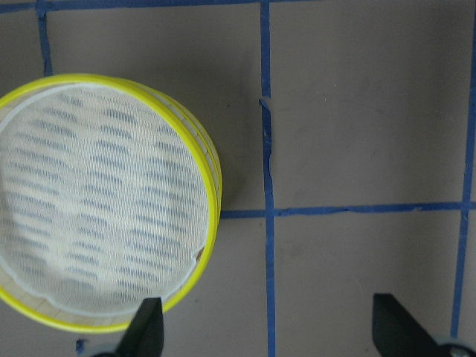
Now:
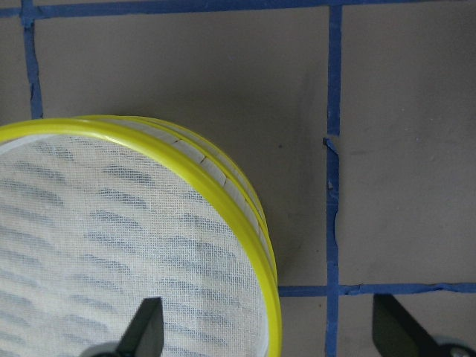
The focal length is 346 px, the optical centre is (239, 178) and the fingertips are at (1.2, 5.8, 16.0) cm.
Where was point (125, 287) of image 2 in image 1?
[118, 193]
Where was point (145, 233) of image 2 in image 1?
[131, 155]
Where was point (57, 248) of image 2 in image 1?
[72, 167]
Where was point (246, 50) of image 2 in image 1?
[202, 34]
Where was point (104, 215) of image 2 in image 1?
[103, 143]
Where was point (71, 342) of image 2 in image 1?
[82, 233]
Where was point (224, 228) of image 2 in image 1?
[182, 150]
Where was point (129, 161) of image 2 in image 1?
[119, 106]
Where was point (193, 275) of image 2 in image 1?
[163, 184]
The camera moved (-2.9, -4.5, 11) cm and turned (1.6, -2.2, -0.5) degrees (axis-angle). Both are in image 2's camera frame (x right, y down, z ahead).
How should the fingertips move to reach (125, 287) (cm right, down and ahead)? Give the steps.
Same point in image 1: (118, 193)
Lens distortion: small
Without the rotation = (118, 193) rotated by (-1.6, 2.2, 0.5) degrees = (132, 201)
Parallax in y = 201 − 287 = -86 px
Pixels from centre = 201 − 178 = 23 px
Depth = (focal length × move down − pixels from centre × move ahead) ÷ parallax = (346 × (-4.5) − 23 × 11) ÷ (-86) = (-1557 − 253) ÷ (-86) = -1810 ÷ (-86) = 21.0 cm
Right of the camera = (x − centre x) × depth ÷ focal length = (125 − 239) × 21.0 ÷ 346 = -6.9 cm
Down from the camera = (y − centre y) × depth ÷ focal length = (287 − 178) × 21.0 ÷ 346 = 6.6 cm
From the fingertips = (right, down, depth) − fingertips = (-6.9, 6.6, 21.0) − (1.2, 5.8, 16.0) = (-8.1, 0.8, 5.0) cm
Is that point where the fingertips would close? no
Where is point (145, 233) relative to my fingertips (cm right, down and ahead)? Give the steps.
Same point in image 1: (131, 155)
Lens distortion: small
Without the rotation = (131, 155) rotated by (-1.6, 2.2, 0.5) degrees = (146, 164)
Parallax in y = 164 − 233 = -69 px
Pixels from centre = 164 − 178 = -14 px
Depth = (focal length × move down − pixels from centre × move ahead) ÷ parallax = (346 × (-4.5) − (-14) × 11) ÷ (-69) = (-1557 − (-154)) ÷ (-69) = -1403 ÷ (-69) = 20.3 cm
Right of the camera = (x − centre x) × depth ÷ focal length = (145 − 239) × 20.3 ÷ 346 = -5.5 cm
Down from the camera = (y − centre y) × depth ÷ focal length = (233 − 178) × 20.3 ÷ 346 = 3.2 cm
From the fingertips = (right, down, depth) − fingertips = (-5.5, 3.2, 20.3) − (1.2, 5.8, 16.0) = (-6.7, -2.6, 4.3) cm
Is that point where the fingertips would close? no
